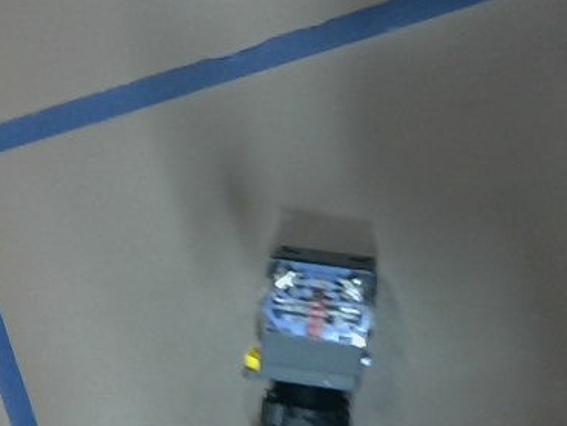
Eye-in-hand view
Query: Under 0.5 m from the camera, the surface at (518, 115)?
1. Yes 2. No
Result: 1
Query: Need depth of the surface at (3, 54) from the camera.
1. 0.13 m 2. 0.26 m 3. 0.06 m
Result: 2
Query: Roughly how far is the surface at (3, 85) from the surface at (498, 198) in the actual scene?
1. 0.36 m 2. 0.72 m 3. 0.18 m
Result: 3
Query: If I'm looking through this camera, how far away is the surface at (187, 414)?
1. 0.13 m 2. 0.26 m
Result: 2
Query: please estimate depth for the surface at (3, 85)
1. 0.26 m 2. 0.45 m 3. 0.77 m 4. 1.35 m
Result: 1
